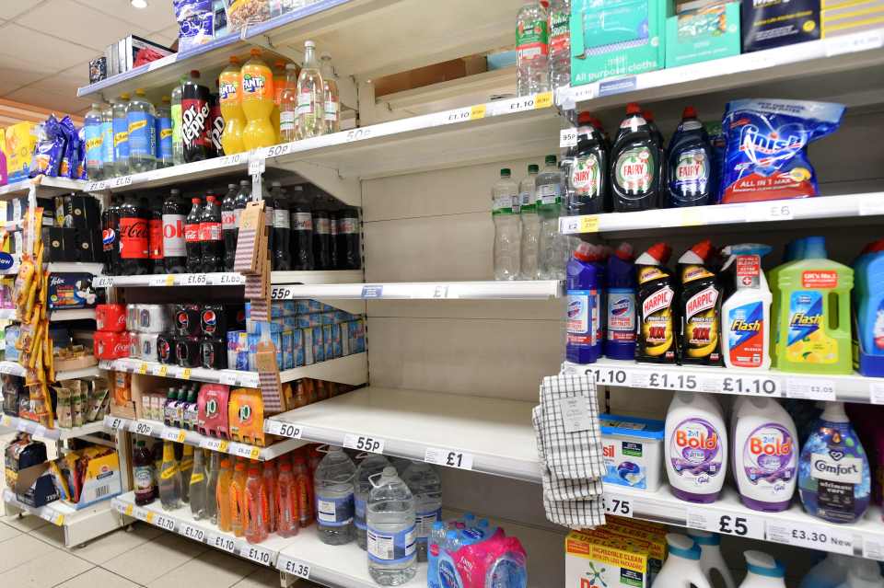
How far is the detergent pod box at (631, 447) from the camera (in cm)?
140.6
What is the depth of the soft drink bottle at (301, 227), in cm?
227.7
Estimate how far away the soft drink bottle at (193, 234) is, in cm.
240.4
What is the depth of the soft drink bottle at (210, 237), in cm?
232.8
